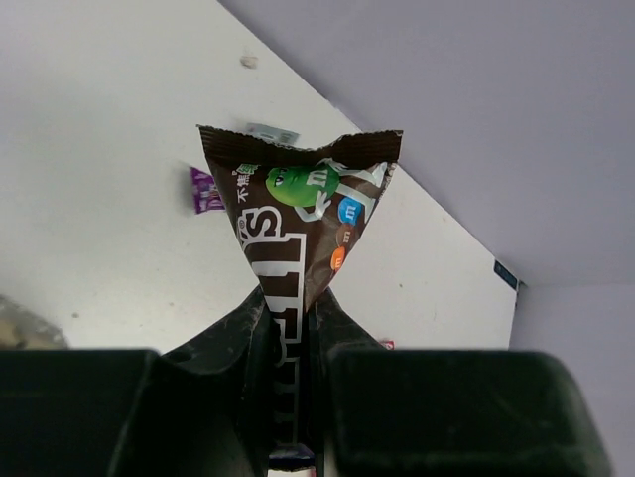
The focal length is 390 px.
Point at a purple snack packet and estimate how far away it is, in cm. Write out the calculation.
Position in the image: (205, 194)
Edges: (204, 172), (209, 210)
Apparent size = √((209 - 204)² + (210 - 172)²) = 38 px
Actual size ≈ 5.0 cm
Depth = focal length · actual size / apparent size = 390 · 5.0 / 38 = 51.3 cm
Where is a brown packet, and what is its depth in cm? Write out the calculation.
Position in the image: (301, 206)
Edges: (293, 445), (299, 149)
Apparent size = √((299 - 293)² + (445 - 149)²) = 296 px
Actual size ≈ 8.6 cm
Depth = focal length · actual size / apparent size = 390 · 8.6 / 296 = 11.3 cm
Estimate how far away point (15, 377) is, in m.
0.033
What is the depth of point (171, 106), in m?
0.529
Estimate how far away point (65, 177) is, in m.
0.446
